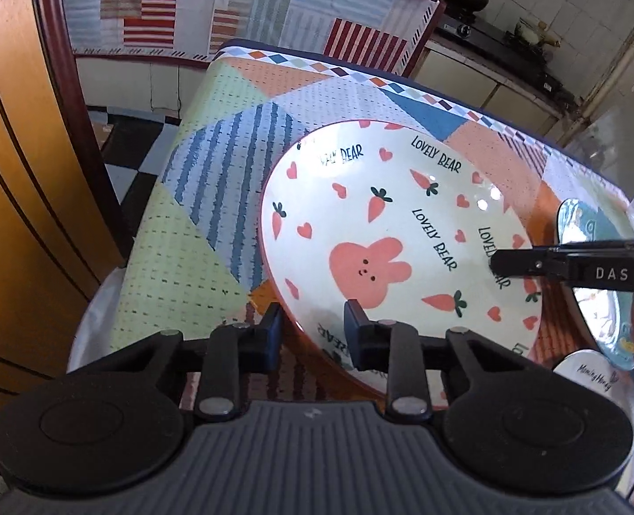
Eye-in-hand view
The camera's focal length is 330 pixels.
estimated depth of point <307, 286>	0.169 m
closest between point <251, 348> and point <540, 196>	point <251, 348>
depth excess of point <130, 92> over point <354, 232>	0.808 m
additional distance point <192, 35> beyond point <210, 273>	0.665 m
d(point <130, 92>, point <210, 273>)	1.238 m
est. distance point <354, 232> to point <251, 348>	0.116 m
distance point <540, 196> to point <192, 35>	1.069 m
